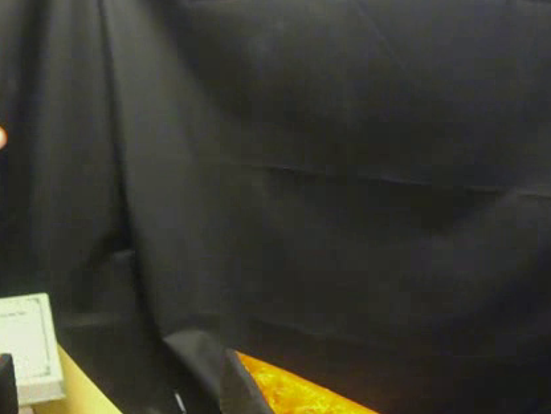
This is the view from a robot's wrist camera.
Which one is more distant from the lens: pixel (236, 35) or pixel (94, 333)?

Pixel (94, 333)

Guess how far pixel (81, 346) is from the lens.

91.0 cm

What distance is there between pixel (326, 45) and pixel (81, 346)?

92.1 cm

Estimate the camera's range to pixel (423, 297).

72.4 cm

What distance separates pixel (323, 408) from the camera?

11.4 cm

